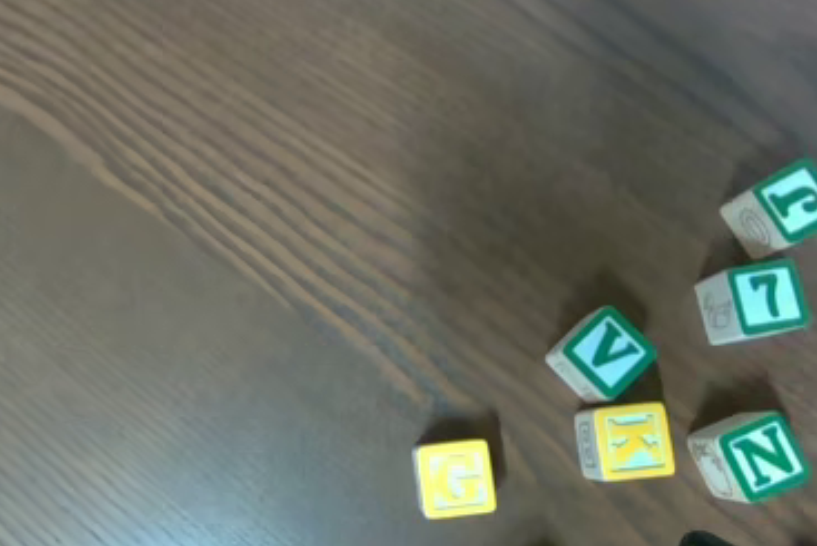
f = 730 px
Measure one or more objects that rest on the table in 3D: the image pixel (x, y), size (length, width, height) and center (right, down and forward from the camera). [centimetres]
- green letter block: [744, 457], [3.4, 3.3, 3.1], [14.4, 8.0, 33.0] cm
- yellow letter block: [613, 442], [3.3, 3.0, 3.0], [9.2, 7.5, 32.8] cm
- green letter block: [604, 353], [3.3, 3.2, 3.0], [8.2, 3.8, 33.6] cm

